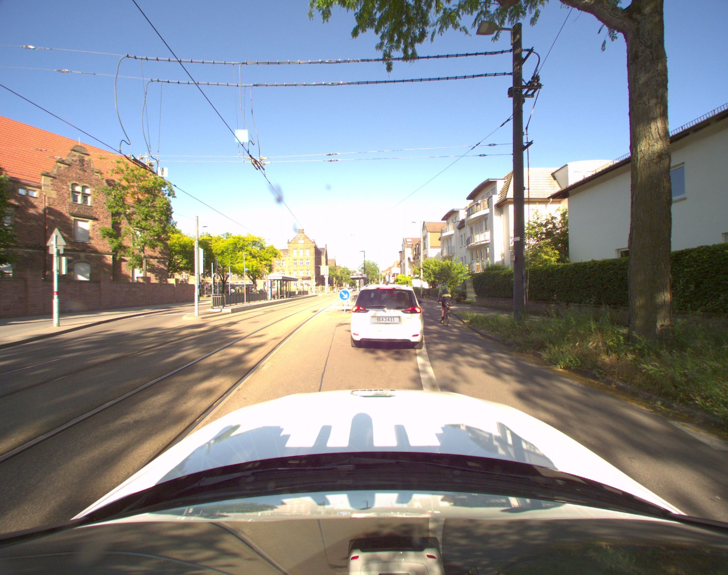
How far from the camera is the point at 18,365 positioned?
5908 mm

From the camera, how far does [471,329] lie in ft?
32.7

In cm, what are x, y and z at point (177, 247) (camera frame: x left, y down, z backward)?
(4104, -816, -5833)

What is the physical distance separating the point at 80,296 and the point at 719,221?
33.5 meters

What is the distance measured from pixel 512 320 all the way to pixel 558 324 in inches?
51.5

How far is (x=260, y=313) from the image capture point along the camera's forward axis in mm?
17261

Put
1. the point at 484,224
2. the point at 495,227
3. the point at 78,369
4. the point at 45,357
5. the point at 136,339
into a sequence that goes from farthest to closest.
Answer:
1. the point at 484,224
2. the point at 495,227
3. the point at 136,339
4. the point at 45,357
5. the point at 78,369

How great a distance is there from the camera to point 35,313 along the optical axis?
50.8 ft

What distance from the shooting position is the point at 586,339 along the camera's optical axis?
515 centimetres

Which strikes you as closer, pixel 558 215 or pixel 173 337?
pixel 173 337

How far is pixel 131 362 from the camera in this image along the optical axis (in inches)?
235

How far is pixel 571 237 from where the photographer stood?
55.1 feet

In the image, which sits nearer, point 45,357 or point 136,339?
point 45,357

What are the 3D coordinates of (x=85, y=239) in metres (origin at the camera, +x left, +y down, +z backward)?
(32.30, -5.25, -31.02)

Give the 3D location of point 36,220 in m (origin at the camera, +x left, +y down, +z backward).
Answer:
(34.39, -6.69, -28.12)

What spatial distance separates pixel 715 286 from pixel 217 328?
49.8ft

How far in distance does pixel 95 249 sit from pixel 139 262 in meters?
4.37

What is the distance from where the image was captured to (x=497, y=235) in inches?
971

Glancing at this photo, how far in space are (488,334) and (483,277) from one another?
33.4 ft

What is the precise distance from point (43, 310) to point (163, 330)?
1216 cm

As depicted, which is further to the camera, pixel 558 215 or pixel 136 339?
pixel 558 215

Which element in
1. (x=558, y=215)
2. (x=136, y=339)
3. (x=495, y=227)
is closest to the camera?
(x=136, y=339)

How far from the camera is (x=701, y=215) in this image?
10.4m
